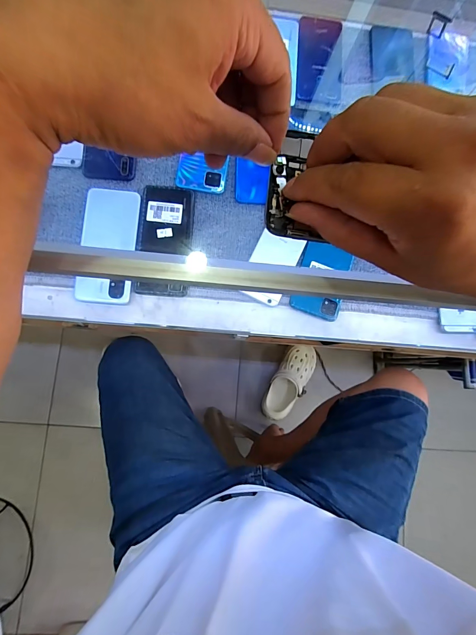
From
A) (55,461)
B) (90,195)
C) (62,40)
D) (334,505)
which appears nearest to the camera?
(62,40)

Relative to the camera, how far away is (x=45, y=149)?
5.46 inches

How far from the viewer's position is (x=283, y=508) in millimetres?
397

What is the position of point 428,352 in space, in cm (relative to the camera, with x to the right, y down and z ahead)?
(33.4, 6.2, 57.1)

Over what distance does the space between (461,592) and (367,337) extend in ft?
1.04

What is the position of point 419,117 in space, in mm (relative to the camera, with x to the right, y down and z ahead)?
(77, -85, 138)

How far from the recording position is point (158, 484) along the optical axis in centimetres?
52.0

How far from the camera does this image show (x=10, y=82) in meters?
0.11

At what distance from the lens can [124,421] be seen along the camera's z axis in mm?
557

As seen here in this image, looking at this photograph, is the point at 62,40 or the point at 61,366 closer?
the point at 62,40

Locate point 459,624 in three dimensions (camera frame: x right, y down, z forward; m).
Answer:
(0.143, 0.198, 0.210)

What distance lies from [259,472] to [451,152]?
21.86 inches

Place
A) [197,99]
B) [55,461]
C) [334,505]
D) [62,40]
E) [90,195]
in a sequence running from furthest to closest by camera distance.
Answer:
[55,461]
[334,505]
[90,195]
[197,99]
[62,40]

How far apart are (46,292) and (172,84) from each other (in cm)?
41.0

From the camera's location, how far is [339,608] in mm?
224

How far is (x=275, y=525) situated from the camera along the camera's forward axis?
350 mm

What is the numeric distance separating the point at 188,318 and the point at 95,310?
0.431 feet

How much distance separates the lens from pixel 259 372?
1107 millimetres

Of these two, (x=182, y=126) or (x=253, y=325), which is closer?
(x=182, y=126)

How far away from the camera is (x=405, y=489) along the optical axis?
0.56 metres

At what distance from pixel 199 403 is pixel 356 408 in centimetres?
59.4

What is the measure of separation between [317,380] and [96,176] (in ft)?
2.90

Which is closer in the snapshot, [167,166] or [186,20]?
[186,20]
